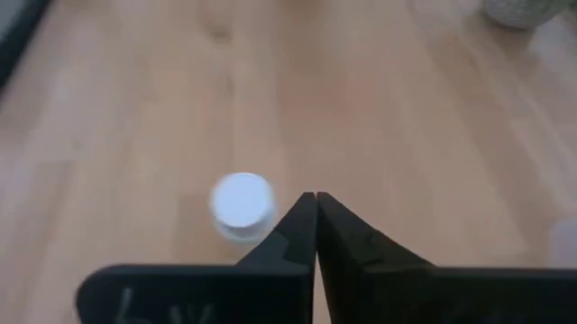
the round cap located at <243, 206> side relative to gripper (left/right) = left
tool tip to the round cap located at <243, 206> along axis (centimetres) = 5.4
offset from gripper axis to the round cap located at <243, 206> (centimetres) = left 3.6, then down 2.8
